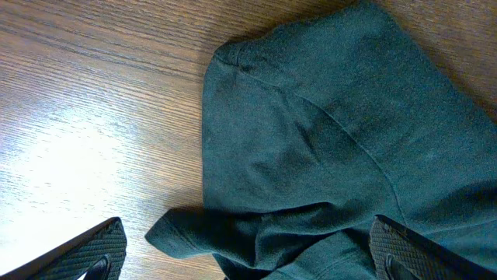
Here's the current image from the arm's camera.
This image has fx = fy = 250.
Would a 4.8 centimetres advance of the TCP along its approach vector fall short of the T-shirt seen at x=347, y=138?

yep

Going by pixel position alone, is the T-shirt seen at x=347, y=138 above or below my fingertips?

The T-shirt seen at x=347, y=138 appears above the fingertips in the photo.

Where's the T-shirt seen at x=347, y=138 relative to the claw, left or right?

Easy: right.

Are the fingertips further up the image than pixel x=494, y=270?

Yep.

